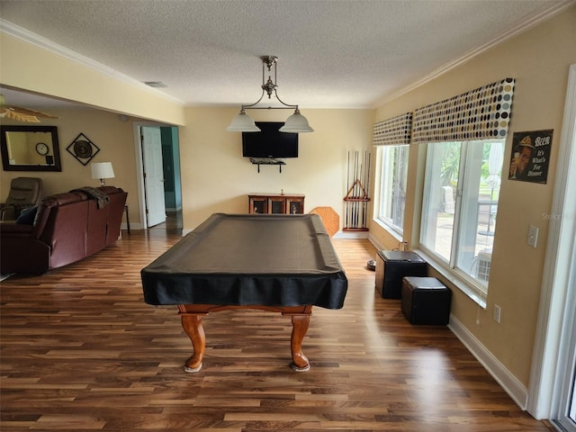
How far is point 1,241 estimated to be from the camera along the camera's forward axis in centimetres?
403

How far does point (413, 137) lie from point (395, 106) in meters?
1.06

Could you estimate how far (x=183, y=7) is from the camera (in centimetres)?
193

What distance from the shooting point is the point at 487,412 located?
2023mm

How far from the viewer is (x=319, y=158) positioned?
607cm

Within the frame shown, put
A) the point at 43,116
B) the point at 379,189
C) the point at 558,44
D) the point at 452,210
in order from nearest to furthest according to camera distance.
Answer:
the point at 558,44
the point at 452,210
the point at 43,116
the point at 379,189

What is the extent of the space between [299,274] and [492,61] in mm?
2099

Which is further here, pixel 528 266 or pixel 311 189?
pixel 311 189

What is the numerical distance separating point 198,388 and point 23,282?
10.3 ft

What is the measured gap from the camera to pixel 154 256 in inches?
199

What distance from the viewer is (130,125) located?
6473 mm

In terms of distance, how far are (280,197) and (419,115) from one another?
9.12 feet

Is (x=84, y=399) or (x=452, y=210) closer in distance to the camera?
(x=84, y=399)

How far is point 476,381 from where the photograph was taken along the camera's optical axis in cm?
231

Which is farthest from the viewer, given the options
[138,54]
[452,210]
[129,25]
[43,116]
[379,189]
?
[379,189]

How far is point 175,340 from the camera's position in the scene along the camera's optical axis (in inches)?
111

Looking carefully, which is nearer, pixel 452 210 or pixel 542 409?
pixel 542 409

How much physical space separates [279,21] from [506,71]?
5.19 feet

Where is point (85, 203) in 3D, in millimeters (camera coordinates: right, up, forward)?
(-2710, 163, 4516)

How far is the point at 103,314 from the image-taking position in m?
3.25

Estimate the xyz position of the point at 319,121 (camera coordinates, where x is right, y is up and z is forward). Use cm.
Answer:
(55, 168, 595)

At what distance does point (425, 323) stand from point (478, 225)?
1.00 metres

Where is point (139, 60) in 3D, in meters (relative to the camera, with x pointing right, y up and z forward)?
(-1.35, 1.41, 3.05)
